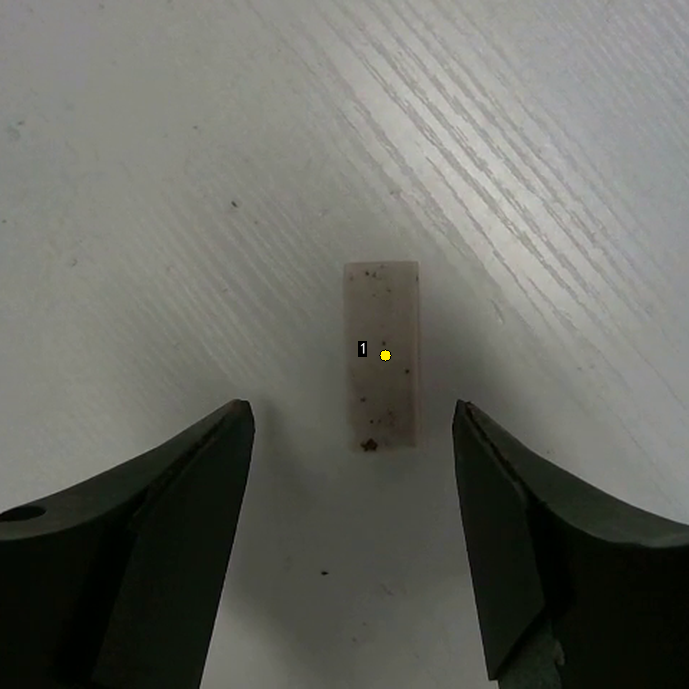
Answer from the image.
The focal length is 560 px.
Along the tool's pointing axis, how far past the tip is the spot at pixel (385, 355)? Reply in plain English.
For the fingertips to be even with the spot at pixel (385, 355), the arm must advance 1.8 cm.
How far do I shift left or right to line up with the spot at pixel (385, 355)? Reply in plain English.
The lateral move that lines the hand up with the spot at pixel (385, 355) is 0.9 cm to the right.
